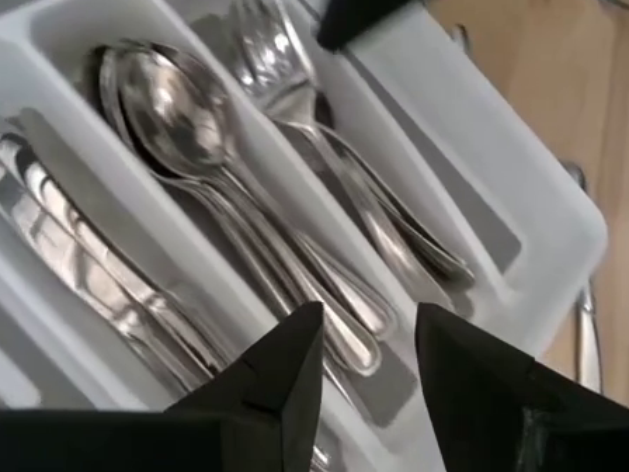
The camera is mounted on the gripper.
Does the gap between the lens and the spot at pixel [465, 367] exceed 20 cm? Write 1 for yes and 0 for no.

0

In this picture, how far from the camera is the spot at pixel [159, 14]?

21.0 cm

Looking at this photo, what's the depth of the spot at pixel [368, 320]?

23.5 cm

